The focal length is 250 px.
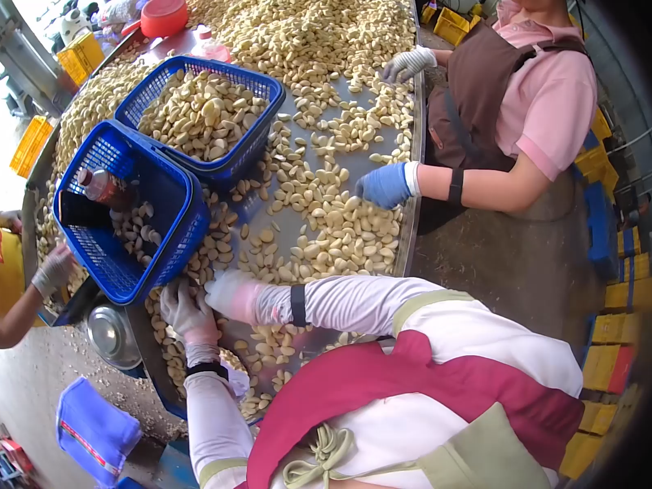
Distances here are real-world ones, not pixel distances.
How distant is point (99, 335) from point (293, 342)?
45.5 centimetres

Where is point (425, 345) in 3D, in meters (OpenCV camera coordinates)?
(0.112, 0.110, 0.244)

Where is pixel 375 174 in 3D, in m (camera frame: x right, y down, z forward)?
(0.100, -0.136, 0.472)

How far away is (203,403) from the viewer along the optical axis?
30.3 centimetres

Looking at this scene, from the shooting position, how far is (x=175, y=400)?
39.1 cm

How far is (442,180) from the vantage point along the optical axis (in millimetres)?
394

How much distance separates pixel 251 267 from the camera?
0.481 meters

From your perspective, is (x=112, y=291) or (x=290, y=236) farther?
(x=290, y=236)

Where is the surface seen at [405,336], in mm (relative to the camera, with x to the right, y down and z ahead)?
(98, 110, 276)

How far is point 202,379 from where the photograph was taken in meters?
0.340

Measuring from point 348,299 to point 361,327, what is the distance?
48 mm

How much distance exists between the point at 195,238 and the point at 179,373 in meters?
0.319

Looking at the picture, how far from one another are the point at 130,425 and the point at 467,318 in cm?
163.3

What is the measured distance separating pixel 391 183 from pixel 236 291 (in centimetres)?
33.6

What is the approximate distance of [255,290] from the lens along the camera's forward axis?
15.08 inches

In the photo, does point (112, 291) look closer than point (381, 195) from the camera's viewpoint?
Yes

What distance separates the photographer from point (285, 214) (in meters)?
0.521

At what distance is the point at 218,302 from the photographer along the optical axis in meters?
0.383

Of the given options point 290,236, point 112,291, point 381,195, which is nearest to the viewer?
point 112,291

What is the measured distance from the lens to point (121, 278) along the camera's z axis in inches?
12.72

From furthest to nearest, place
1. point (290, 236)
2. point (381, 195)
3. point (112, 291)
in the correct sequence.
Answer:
point (290, 236), point (381, 195), point (112, 291)

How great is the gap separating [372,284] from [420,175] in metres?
0.218
